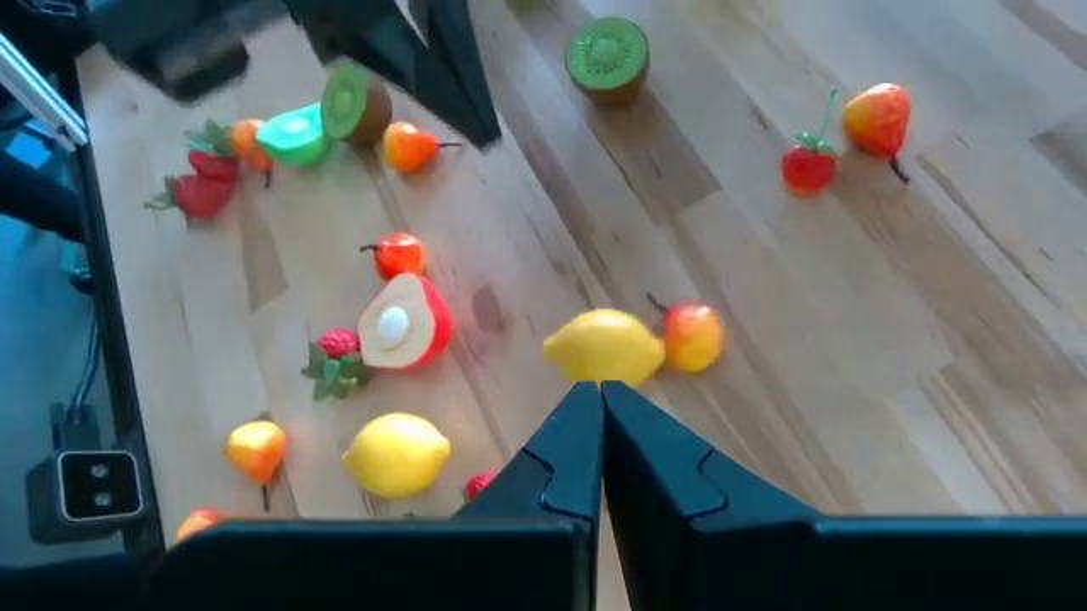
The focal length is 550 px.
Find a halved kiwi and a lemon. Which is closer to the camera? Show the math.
Halved kiwi: pixel (608, 43), depth ≈ 31.9 cm
Lemon: pixel (398, 452), depth ≈ 27.7 cm
Depths: 27.7 < 31.9
Answer: lemon
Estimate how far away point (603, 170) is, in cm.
33.4
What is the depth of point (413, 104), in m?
0.39
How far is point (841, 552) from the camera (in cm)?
3.4
